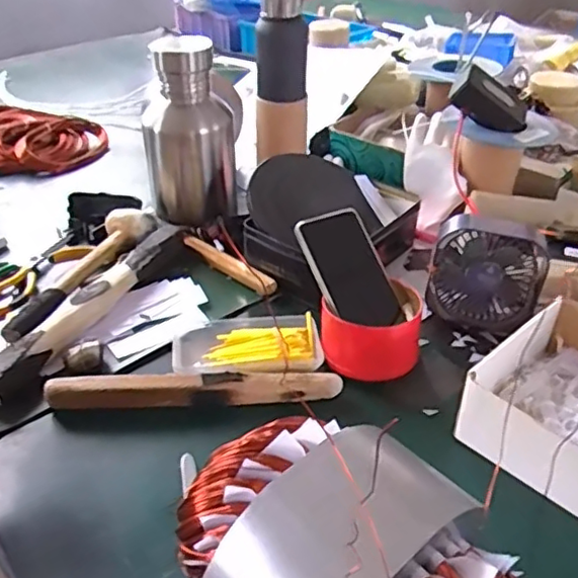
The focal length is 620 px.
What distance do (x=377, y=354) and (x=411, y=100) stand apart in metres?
0.657

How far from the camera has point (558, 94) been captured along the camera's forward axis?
1061mm

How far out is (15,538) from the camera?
500 mm

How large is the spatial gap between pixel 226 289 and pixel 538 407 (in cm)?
38.3

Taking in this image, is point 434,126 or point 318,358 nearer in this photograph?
point 318,358

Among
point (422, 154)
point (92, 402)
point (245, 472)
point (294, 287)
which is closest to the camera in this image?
point (245, 472)

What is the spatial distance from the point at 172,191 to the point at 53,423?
14.96 inches

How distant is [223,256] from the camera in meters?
0.797

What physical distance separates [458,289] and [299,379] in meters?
0.226

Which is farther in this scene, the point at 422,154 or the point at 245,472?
the point at 422,154

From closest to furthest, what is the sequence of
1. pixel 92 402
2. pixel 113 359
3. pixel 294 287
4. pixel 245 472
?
pixel 245 472 → pixel 92 402 → pixel 113 359 → pixel 294 287

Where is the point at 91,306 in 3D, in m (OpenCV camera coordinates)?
(-0.221, 0.020, 0.691)

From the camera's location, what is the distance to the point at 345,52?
4.015ft

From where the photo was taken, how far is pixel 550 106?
1.074m

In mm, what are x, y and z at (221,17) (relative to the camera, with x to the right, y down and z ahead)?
(-173, -685, 1600)

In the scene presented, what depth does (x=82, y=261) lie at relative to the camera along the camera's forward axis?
78.0 centimetres

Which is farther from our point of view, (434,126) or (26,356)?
(434,126)

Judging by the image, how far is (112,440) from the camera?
0.588 m

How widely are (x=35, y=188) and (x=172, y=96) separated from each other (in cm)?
34.9

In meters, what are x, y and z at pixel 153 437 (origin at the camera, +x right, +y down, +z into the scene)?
(-0.130, 0.143, 0.590)

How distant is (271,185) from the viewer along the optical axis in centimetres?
81.5

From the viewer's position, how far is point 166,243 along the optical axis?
31.54 inches

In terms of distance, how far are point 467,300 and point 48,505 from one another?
1.585 feet
